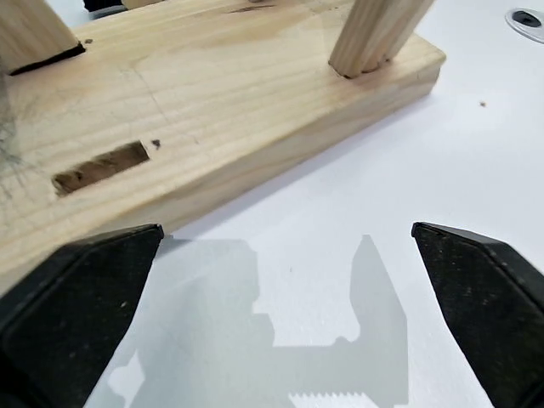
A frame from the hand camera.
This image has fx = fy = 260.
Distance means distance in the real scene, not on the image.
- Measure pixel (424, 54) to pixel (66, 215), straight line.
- 20.1 cm
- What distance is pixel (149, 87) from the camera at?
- 12.9 cm
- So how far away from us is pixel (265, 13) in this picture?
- 16.5 cm
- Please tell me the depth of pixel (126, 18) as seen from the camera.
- 15.4 cm
